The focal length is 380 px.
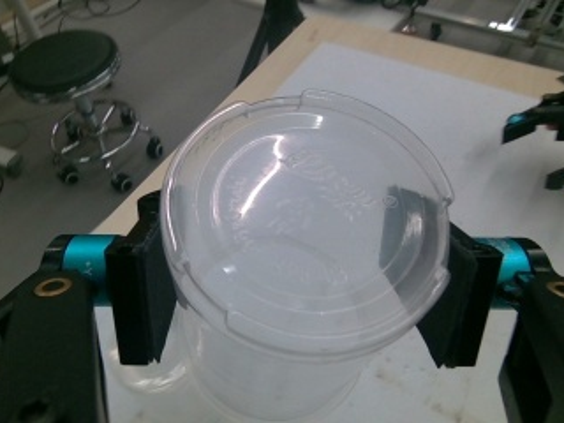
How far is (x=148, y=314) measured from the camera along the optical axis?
8.1cm

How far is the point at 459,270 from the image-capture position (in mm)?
88

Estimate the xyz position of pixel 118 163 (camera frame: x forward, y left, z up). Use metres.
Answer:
(1.385, 0.611, 0.182)

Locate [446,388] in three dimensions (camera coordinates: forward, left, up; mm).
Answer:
(353, -146, -159)

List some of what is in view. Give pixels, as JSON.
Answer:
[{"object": "clear plastic cup", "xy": [300, 238]}]

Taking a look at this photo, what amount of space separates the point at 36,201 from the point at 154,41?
3.385 feet

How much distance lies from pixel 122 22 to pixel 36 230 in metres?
1.33

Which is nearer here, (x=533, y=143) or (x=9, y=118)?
(x=533, y=143)

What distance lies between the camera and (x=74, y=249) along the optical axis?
8.3 centimetres

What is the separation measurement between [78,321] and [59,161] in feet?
4.88

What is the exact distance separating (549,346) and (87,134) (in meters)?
1.59

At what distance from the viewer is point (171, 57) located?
1787 millimetres

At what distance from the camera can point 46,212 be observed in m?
1.26

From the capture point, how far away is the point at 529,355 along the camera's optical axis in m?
0.08

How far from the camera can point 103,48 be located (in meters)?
1.06

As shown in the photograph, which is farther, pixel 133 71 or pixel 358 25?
pixel 133 71

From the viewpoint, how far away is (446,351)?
91mm
